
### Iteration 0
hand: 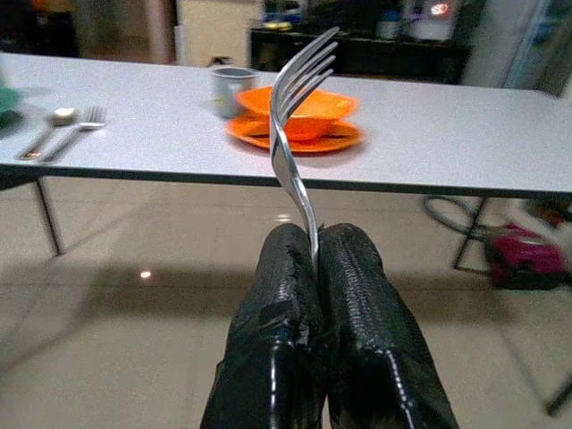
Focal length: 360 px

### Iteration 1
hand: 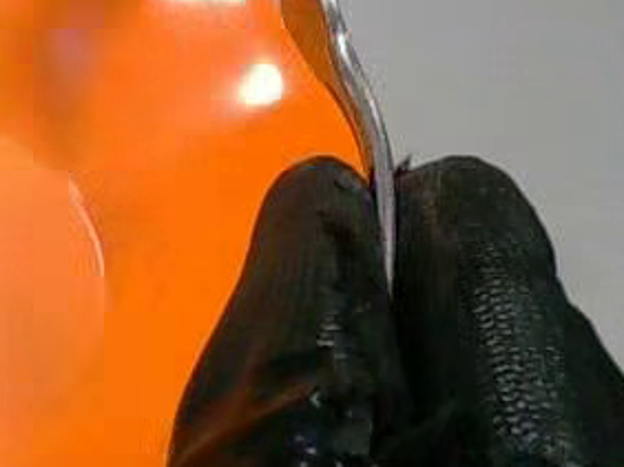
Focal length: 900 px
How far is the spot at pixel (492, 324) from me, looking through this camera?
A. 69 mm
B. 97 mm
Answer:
A
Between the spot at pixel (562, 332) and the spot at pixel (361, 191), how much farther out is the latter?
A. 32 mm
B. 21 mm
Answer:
B
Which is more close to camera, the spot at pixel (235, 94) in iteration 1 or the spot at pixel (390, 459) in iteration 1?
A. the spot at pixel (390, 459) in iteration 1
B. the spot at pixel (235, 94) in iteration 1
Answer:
A
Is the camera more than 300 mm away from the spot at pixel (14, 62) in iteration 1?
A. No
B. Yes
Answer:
A
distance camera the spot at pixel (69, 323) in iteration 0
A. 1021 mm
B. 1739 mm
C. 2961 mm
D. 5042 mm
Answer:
A
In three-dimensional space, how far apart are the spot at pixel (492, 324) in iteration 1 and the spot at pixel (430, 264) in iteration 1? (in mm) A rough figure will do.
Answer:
10 mm
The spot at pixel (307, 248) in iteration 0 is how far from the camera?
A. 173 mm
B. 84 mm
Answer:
B
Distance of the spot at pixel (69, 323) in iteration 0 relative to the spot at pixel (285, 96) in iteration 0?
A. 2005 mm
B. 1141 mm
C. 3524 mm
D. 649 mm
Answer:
B
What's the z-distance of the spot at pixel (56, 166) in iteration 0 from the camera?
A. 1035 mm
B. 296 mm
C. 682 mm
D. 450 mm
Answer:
D
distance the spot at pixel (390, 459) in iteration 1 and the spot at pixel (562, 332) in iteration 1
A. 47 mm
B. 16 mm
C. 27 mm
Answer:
B
